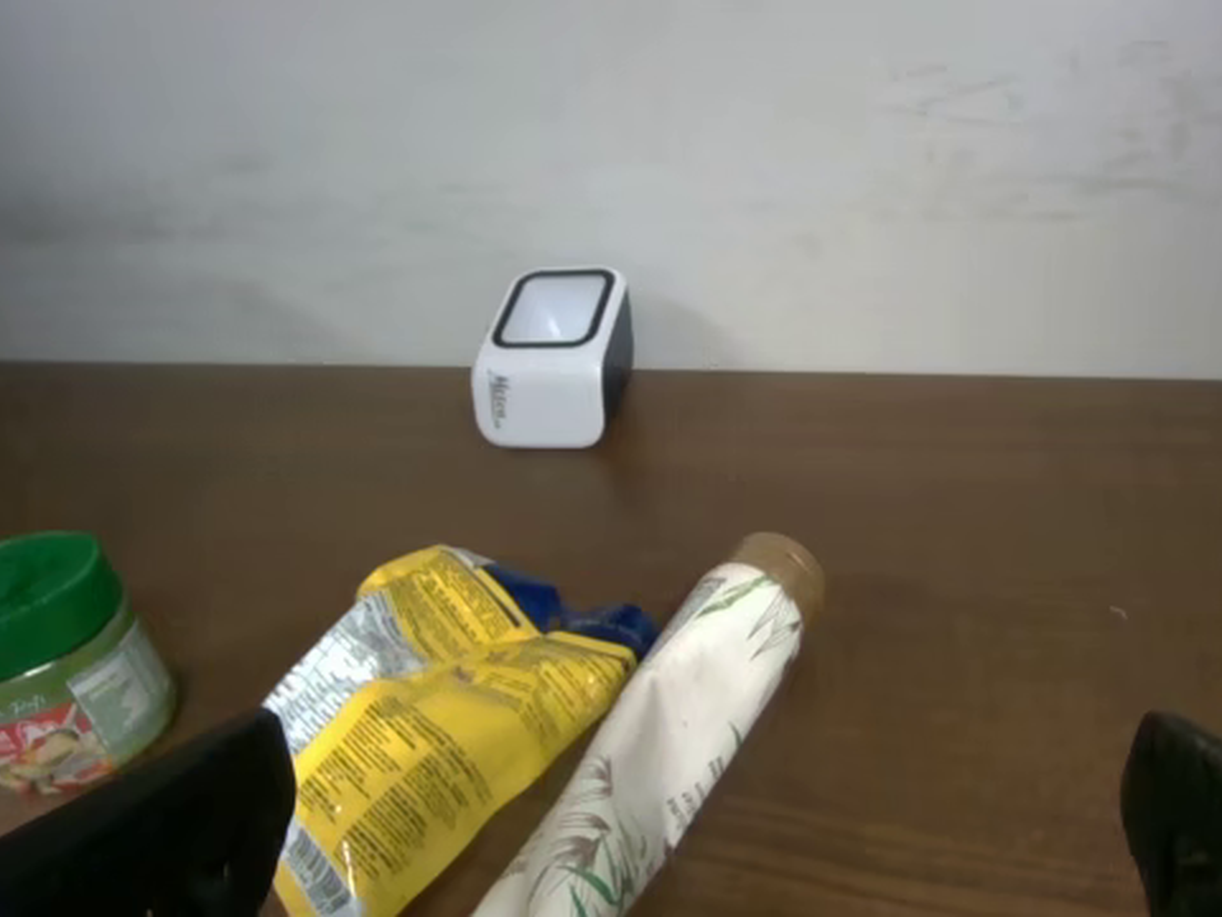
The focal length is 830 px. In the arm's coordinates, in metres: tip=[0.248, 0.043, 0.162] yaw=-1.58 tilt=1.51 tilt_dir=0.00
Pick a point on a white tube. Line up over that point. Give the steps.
White tube: pixel (596, 849)
Spot straight below the gripper: below the image
Gap right in the image ≈ -0.038 m
Gap up in the image ≈ 0.081 m
Image right, in the arm's axes = (cos(yaw), sin(yaw)) = (cos(-1.58), sin(-1.58)) = (-0.009, -1.000)
Image up, in the arm's axes = (-sin(yaw), cos(yaw)) = (1.000, -0.009)
Move = gap right × image right + gap up × image up = -0.038 × (-0.009, -1.000) + 0.081 × (1.000, -0.009) = (0.081, 0.037) m
Target = tip + move = (0.248, 0.043) + (0.081, 0.037) = (0.329, 0.080) m
Length of the move = √(0.081² + 0.037²) = 0.089 m
Lined up before the move (within 0.02 m)? 0.089 ≥ 0.02, so no
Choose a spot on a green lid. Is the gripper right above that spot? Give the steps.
Green lid: pixel (21, 599)
Spot straight below the gripper: below the image
Gap right in the image ≈ -0.260 m
Gap up in the image ≈ 0.173 m
Image right, in the arm's axes = (cos(yaw), sin(yaw)) = (cos(-1.58), sin(-1.58)) = (-0.009, -1.000)
Image up, in the arm's axes = (-sin(yaw), cos(yaw)) = (1.000, -0.009)
Move = gap right × image right + gap up × image up = -0.260 × (-0.009, -1.000) + 0.173 × (1.000, -0.009) = (0.175, 0.258) m
Target = tip + move = (0.248, 0.043) + (0.175, 0.258) = (0.423, 0.301) m
Length of the move = √(0.175² + 0.258²) = 0.312 m
Lined up (within 0.02 m)? 0.312 ≥ 0.02, so no
